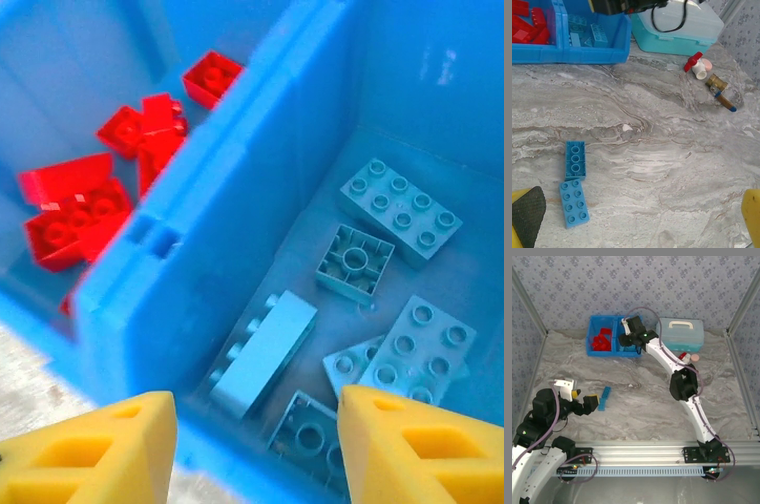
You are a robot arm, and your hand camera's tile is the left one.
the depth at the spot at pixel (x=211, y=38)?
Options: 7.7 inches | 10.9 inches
10.9 inches

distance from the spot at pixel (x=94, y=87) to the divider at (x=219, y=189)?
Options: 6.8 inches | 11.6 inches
6.8 inches

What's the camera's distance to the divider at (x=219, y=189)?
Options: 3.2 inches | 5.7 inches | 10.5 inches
5.7 inches

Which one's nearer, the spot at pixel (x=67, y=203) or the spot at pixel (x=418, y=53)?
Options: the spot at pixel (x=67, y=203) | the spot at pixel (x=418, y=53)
the spot at pixel (x=418, y=53)

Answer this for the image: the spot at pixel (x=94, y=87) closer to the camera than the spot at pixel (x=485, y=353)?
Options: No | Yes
No

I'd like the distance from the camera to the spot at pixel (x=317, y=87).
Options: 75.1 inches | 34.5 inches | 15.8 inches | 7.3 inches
7.3 inches

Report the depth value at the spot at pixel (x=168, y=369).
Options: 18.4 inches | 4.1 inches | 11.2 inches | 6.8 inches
6.8 inches

